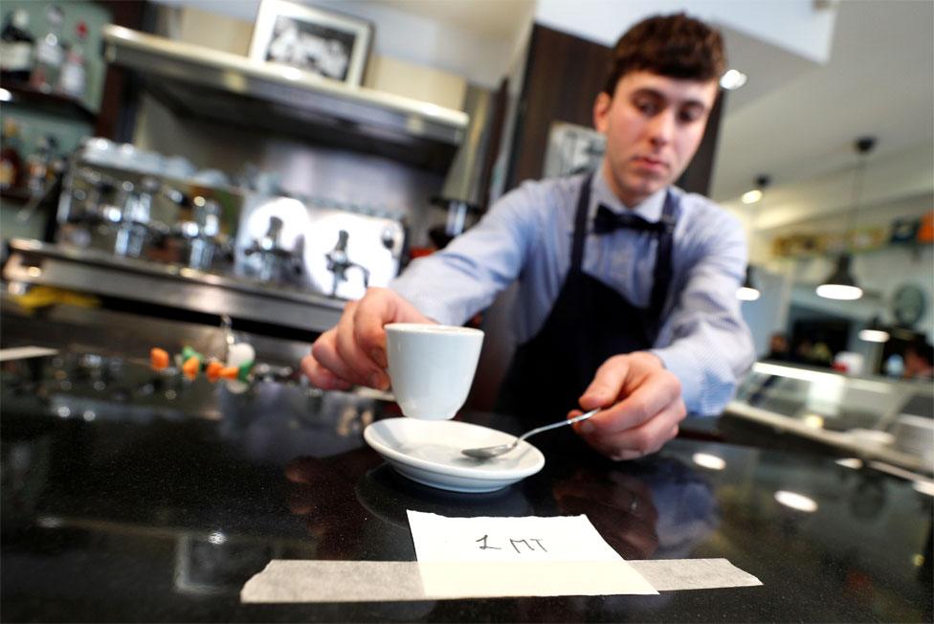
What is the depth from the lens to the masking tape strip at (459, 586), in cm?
30.6
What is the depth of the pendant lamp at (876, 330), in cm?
328.4
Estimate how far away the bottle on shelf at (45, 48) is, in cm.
230.7
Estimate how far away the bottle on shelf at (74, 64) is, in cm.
233.0
